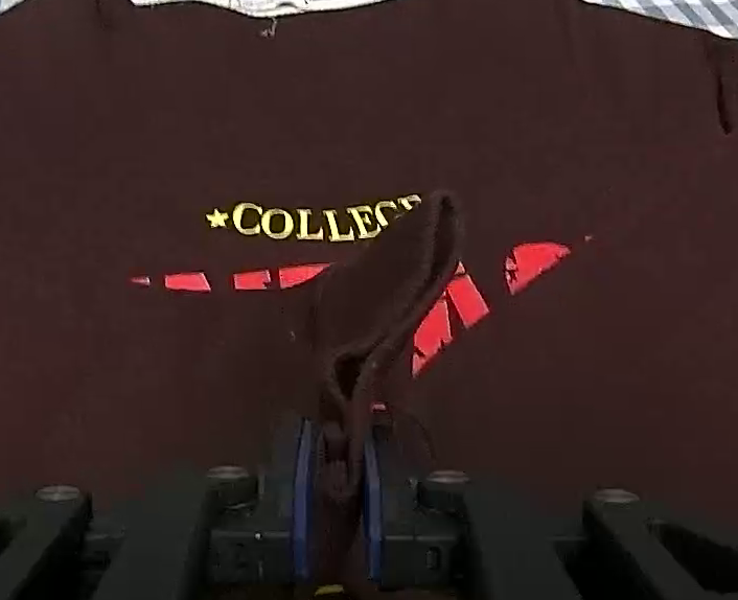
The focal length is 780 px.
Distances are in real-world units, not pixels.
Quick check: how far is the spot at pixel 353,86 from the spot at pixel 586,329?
about 176mm
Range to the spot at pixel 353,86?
about 391mm
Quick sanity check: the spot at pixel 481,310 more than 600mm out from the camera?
no
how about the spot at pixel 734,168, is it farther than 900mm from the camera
no
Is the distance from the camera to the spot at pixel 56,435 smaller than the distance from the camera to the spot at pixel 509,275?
yes
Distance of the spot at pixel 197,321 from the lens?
about 296mm
